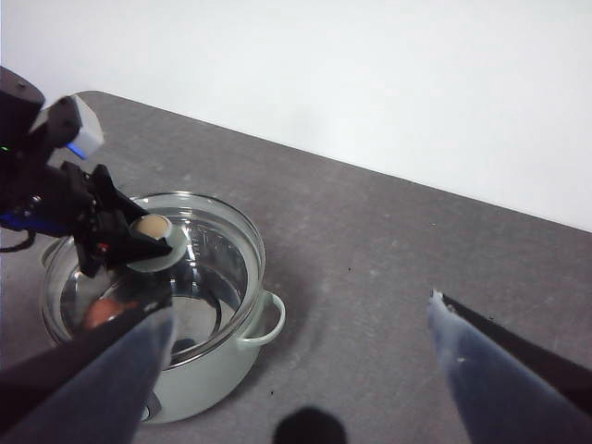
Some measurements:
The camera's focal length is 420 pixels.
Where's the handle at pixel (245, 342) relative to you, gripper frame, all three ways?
Left: 60 mm, down: 207 mm, forward: 249 mm.
